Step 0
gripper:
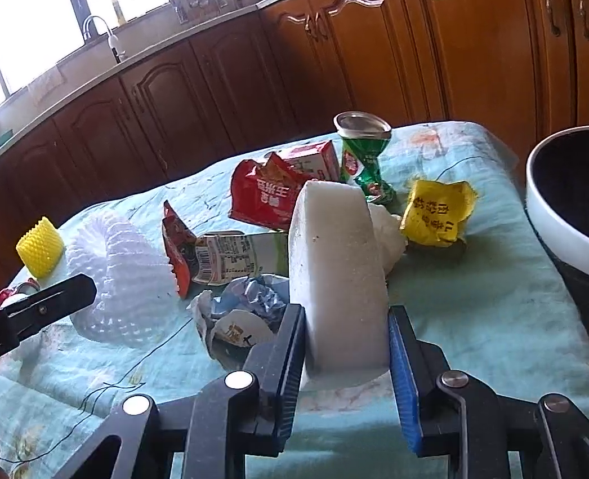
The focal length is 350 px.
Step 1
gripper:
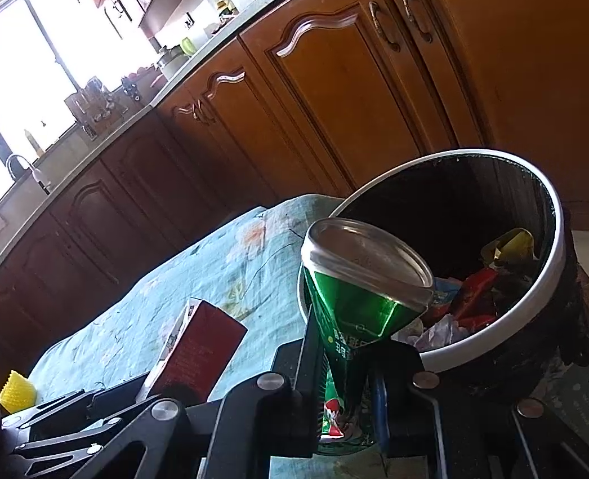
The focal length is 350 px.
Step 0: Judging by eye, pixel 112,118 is 132 centimetres from the camera.
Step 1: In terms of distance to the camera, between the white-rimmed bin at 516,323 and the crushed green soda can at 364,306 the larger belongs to the white-rimmed bin.
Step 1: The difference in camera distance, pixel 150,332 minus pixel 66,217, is -95 centimetres.
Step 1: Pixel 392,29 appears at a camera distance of 54 centimetres.
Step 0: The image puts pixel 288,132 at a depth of 169 centimetres.
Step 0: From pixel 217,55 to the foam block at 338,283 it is 158 centimetres.
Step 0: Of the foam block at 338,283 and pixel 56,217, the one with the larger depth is pixel 56,217.
